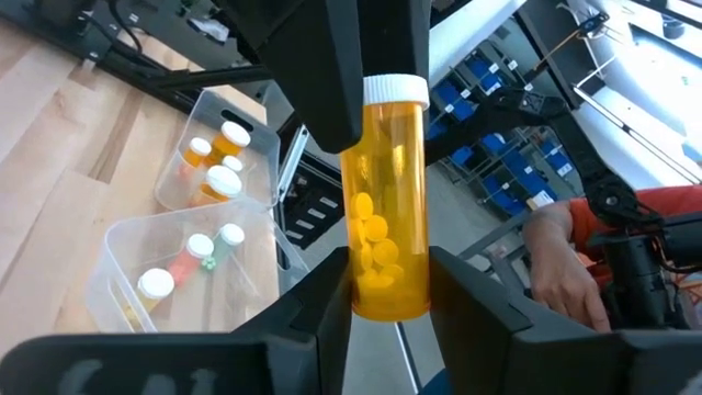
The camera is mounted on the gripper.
Query: How long is the yellowish medicine bottle at (384, 160) physically?
Result: close to 66 mm
Query: I'd like to know the width of the yellowish medicine bottle at (384, 160).
Result: Approximately 22 mm.
Query: What's the distance to the yellowish medicine bottle at (384, 160) from the camera position?
Result: The camera is 96 mm from the yellowish medicine bottle at (384, 160).
Query: How far away does the white cap at (388, 88) sit from the point where this was shot?
Result: The camera is 92 mm from the white cap at (388, 88).
